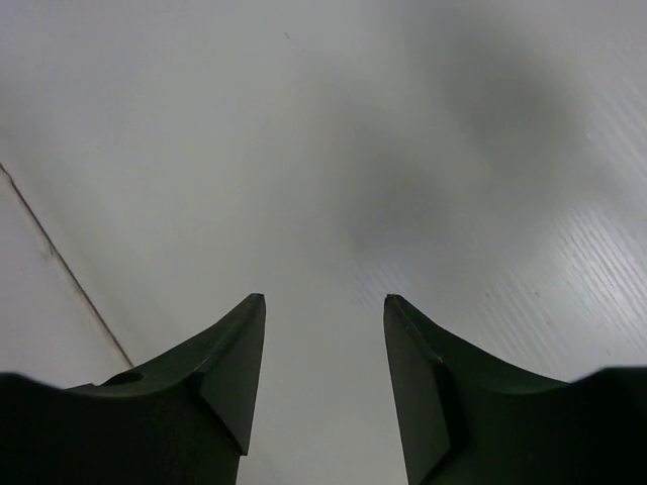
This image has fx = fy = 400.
Prompt: distance camera the surface at 195,73
Response: 28.4 centimetres

Prompt: Which one is less deep in the scene, the surface at 532,324 or the surface at 607,112?
Response: The surface at 607,112

Prompt: Say the depth of the surface at 449,26.
Response: 21.3 centimetres

